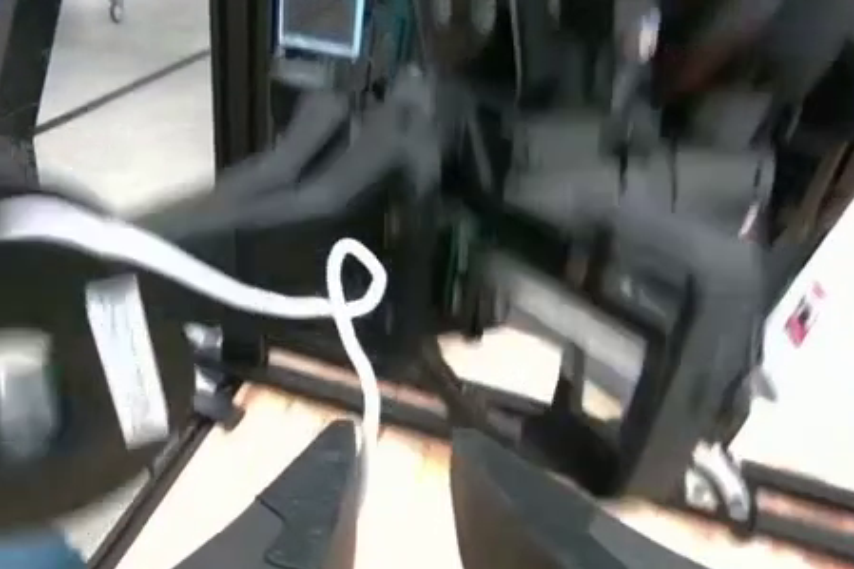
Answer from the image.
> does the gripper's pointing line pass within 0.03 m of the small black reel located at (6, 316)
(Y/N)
N
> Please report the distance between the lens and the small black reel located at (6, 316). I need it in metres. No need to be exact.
Somewhere near 0.10 m.
